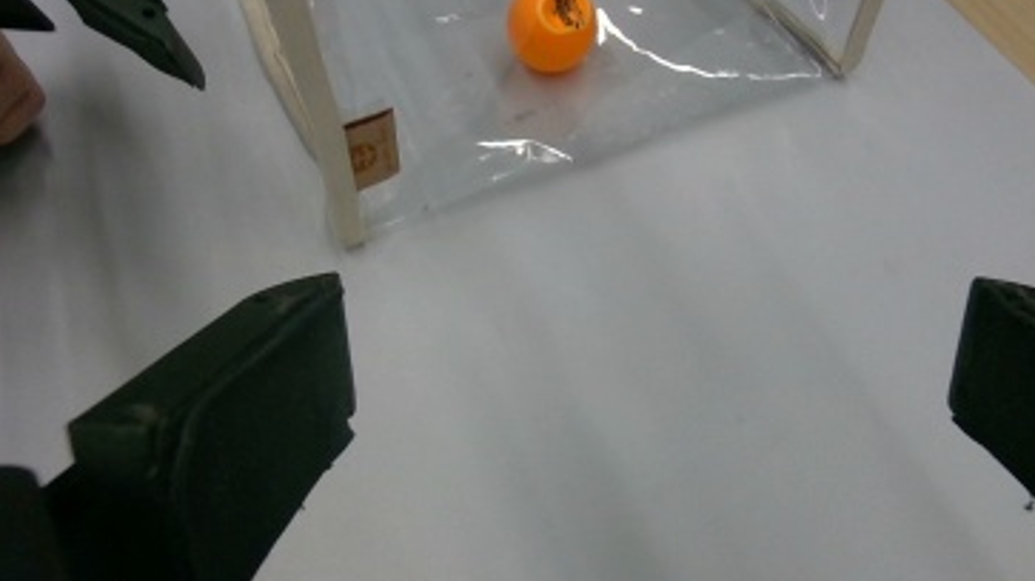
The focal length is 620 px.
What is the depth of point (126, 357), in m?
0.212
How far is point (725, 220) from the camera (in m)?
0.261
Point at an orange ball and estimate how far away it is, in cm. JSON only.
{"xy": [551, 18], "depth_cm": 27.0}
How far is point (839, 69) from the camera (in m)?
0.302
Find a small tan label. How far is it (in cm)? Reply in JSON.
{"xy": [374, 129], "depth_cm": 19.9}
